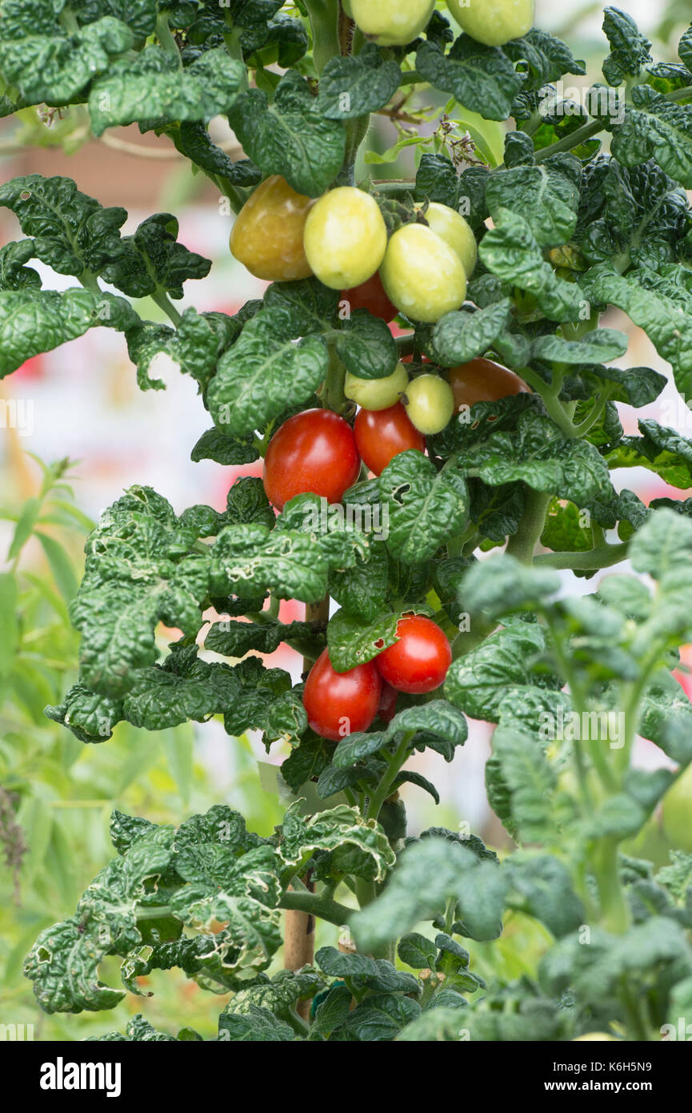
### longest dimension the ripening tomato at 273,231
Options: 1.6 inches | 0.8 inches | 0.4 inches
1.6 inches

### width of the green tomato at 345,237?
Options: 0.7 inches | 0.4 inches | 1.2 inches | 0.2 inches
1.2 inches

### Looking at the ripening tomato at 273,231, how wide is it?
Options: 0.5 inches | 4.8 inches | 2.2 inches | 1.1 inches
1.1 inches

